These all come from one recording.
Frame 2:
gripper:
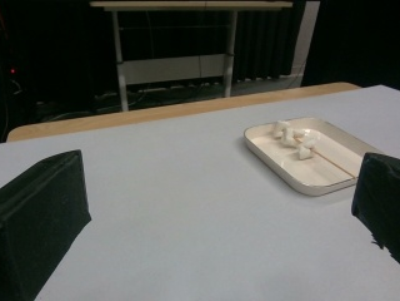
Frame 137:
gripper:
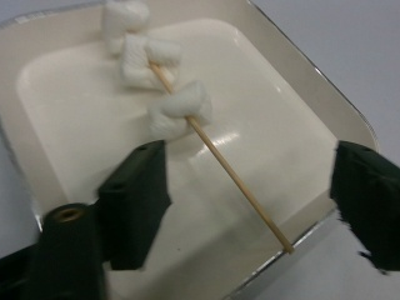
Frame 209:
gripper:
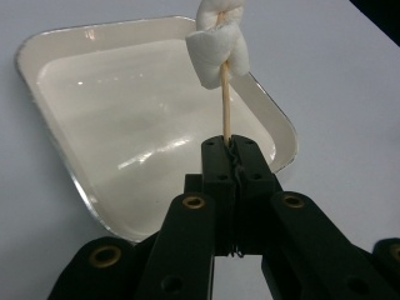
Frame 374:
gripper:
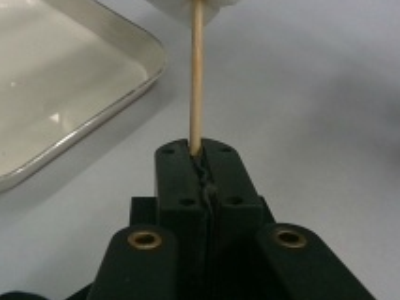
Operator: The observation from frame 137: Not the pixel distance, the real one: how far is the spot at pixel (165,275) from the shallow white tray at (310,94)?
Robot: approximately 123 mm
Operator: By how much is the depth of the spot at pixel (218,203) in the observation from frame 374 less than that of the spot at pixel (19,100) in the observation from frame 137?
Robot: 49 mm
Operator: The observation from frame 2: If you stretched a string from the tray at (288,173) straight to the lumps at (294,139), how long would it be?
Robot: approximately 103 mm
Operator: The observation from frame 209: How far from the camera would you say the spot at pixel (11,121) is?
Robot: approximately 155 mm
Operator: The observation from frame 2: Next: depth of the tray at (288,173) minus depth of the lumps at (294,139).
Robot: approximately -86 mm
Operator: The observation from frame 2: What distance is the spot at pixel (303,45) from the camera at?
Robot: approximately 2569 mm
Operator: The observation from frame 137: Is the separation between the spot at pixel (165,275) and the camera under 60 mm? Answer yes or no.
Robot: no
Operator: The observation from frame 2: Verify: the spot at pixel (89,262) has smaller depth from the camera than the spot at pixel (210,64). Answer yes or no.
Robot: yes
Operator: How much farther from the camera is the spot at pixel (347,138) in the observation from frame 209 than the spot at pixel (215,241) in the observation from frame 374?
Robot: 168 mm
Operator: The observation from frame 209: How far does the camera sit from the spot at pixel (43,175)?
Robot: approximately 146 mm
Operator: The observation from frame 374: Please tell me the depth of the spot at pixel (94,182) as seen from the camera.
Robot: approximately 193 mm
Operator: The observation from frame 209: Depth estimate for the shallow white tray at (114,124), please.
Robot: approximately 174 mm
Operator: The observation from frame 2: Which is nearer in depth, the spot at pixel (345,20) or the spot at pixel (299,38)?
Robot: the spot at pixel (345,20)
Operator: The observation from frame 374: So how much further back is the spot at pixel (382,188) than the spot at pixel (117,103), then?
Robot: approximately 34 mm
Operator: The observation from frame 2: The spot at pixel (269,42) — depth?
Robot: approximately 2360 mm
